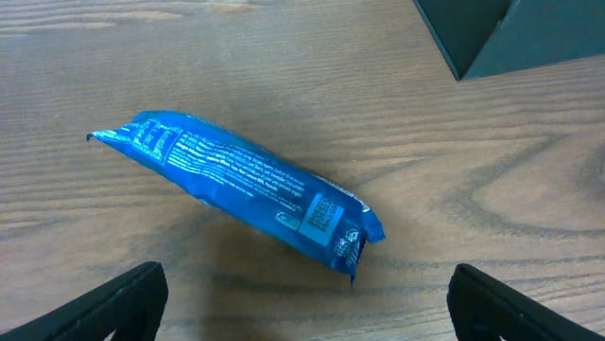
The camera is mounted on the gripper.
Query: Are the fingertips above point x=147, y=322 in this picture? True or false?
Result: True.
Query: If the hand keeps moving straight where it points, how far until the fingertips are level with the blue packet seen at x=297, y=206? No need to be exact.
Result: ~7 centimeters.
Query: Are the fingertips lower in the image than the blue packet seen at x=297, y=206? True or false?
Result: True.
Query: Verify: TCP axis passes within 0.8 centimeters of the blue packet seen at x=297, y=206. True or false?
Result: False.
